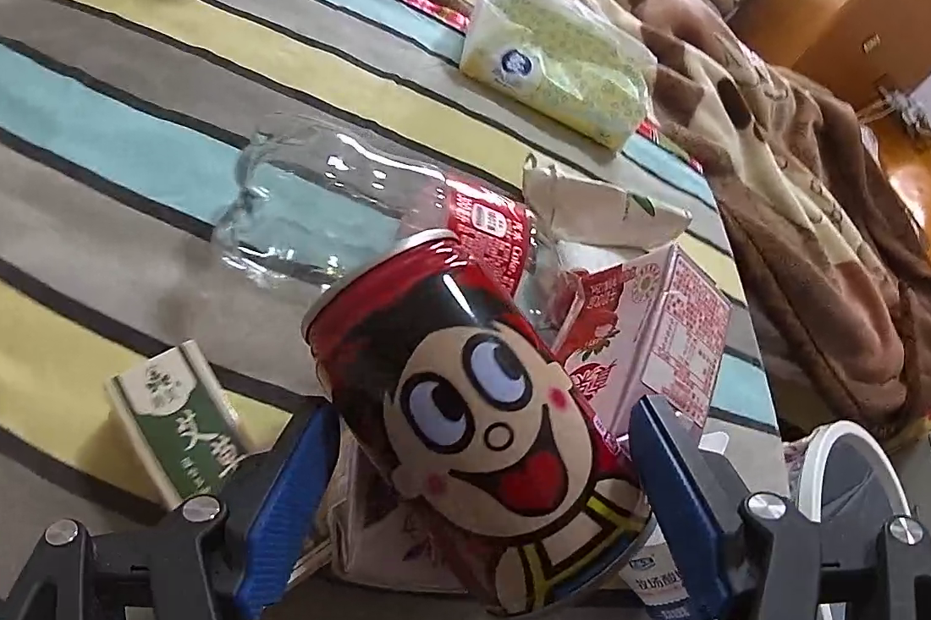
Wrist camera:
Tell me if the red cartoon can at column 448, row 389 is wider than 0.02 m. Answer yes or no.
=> yes
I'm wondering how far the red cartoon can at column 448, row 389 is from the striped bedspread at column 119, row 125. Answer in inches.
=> about 7.5 in
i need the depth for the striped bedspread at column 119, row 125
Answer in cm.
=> about 17.7 cm
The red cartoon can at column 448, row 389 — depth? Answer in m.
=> about 0.095 m
